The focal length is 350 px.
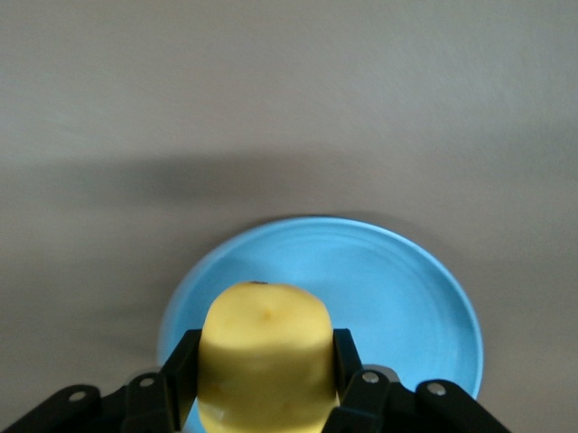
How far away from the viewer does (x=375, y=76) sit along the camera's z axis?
189 millimetres

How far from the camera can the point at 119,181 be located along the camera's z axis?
8.16 inches

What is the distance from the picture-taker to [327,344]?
132 millimetres

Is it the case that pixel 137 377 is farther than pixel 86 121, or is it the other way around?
pixel 86 121

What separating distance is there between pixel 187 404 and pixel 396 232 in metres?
0.142

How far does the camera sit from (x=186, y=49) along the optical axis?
19.0 cm

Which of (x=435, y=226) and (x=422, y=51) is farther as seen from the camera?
(x=435, y=226)

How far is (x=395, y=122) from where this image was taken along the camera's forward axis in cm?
19.4

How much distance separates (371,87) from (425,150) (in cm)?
4.6

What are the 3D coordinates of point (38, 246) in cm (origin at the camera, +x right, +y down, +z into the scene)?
(-16.0, 1.8, 21.9)

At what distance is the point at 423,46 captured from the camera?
0.606 ft

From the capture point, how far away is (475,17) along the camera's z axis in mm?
181

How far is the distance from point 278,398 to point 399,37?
0.597ft

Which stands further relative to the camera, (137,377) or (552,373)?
(552,373)

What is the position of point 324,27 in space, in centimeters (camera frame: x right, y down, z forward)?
(1.8, -10.1, 18.5)

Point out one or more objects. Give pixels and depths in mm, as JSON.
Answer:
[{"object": "yellow potato", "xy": [267, 352], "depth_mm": 124}, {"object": "light-blue plate", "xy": [406, 298], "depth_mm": 203}]

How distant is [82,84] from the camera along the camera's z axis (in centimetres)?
19.6

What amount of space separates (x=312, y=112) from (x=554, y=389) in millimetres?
237
